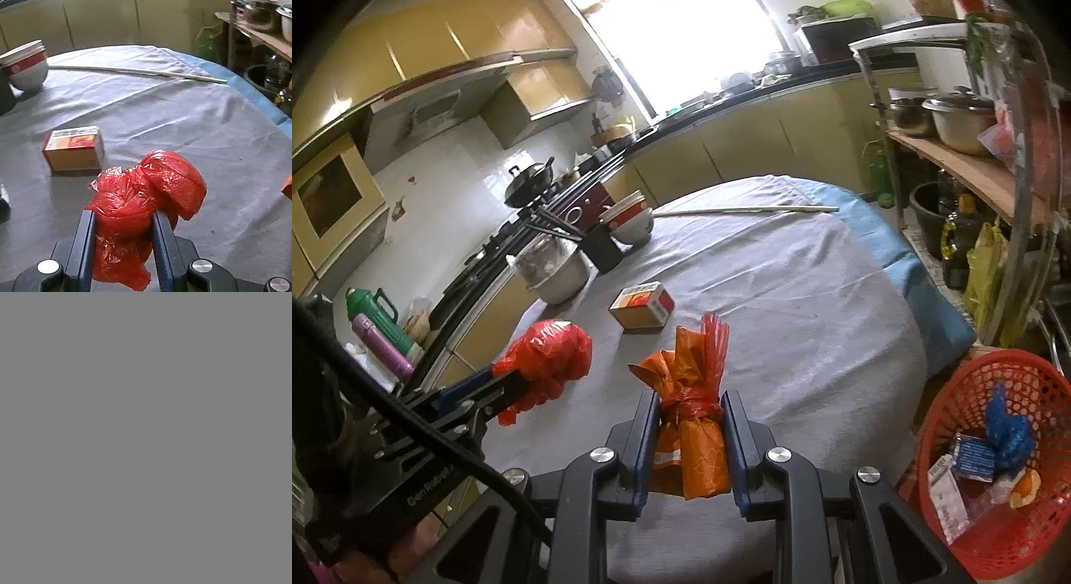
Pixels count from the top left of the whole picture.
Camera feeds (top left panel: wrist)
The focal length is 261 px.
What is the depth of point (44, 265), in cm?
8.0
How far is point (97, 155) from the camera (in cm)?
37.1
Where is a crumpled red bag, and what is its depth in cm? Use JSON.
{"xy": [143, 199], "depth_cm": 12.2}
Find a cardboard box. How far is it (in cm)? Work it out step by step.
Position in the image: (73, 150)
Endpoints: (70, 128), (74, 172)
Size in pixels = sqrt((74 - 70)^2 + (172 - 128)^2) = 44 px
True size ≈ 6.6 cm
Distance from the camera = focal length * true size / size in pixels = 261 * 6.6 / 44 = 39.1 cm
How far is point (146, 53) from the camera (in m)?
0.684
